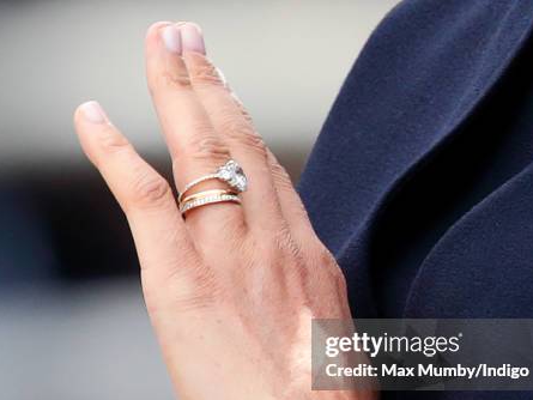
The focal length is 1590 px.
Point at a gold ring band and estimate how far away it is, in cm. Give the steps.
Position in the image: (207, 199)
Opposite edges: (180, 204), (235, 194)
Size in pixels = √((235 − 180)² + (204 − 194)²) = 56 px
True size ≈ 1.7 cm
Depth = focal length × true size ÷ size in pixels = 1590 × 1.7 ÷ 56 = 48.3 cm
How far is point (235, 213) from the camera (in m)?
0.489
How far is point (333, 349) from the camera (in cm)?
48.9
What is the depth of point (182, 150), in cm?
49.8
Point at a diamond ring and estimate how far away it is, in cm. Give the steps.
Position in the image: (223, 175)
Opposite edges: (180, 192), (244, 174)
Size in pixels = √((244 − 180)² + (192 − 174)²) = 66 px
True size ≈ 2.1 cm
Depth = focal length × true size ÷ size in pixels = 1590 × 2.1 ÷ 66 = 50.6 cm
